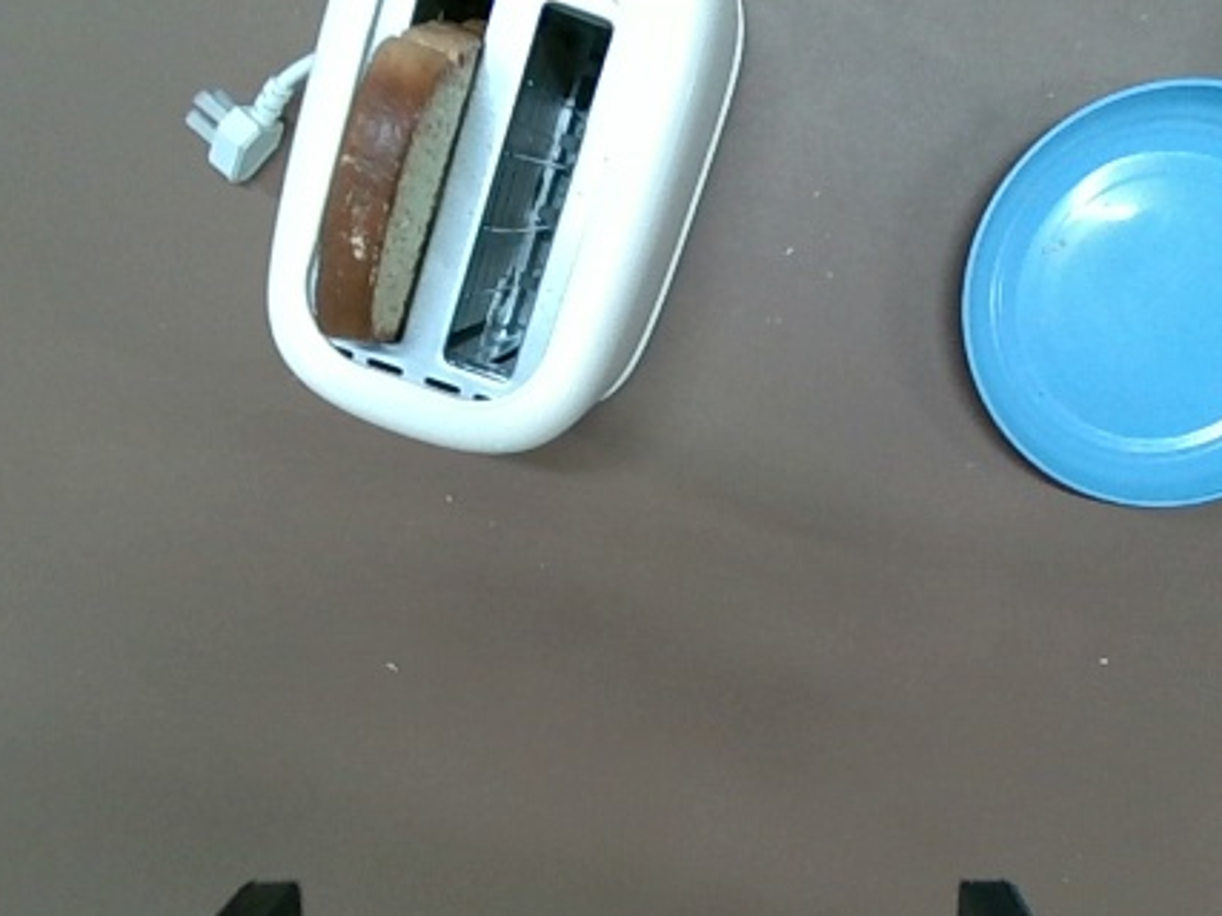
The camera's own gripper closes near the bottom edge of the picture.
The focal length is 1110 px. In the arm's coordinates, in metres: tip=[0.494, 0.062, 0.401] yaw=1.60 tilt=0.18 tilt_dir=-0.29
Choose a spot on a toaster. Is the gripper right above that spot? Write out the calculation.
Toaster: pixel (639, 104)
Spot straight below the gripper: (730, 401)
Offset right in the image ~ -0.023 m
Offset up in the image ~ 0.131 m
Image right, in the arm's axes = (cos(yaw), sin(yaw)) = (cos(1.60), sin(1.60)) = (-0.029, 1.000)
Image up, in the arm's axes = (-sin(yaw), cos(yaw)) = (-1.000, -0.029)
Move = offset right * image right + offset up * image up = -0.023 * (-0.029, 1.000) + 0.131 * (-1.000, -0.029) = (-0.130, -0.027) m
Goal = tip + move = (0.494, 0.062) + (-0.130, -0.027) = (0.364, 0.035) m
Length of the move = sqrt((-0.130)**2 + (-0.027)**2) = 0.133 m
Lined up (within 0.02 m)? 0.133 >= 0.02, so no
